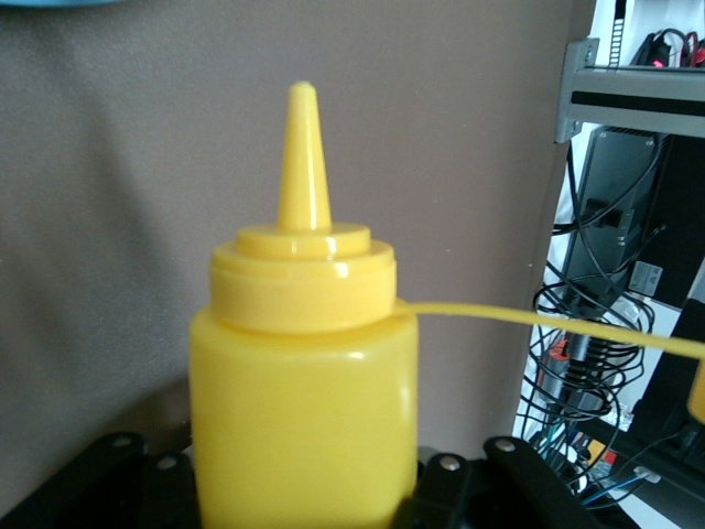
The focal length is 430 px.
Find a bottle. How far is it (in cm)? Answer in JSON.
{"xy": [302, 371], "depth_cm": 7.9}
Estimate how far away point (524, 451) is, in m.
0.103
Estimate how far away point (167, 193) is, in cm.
16.1
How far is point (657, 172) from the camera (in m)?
0.483
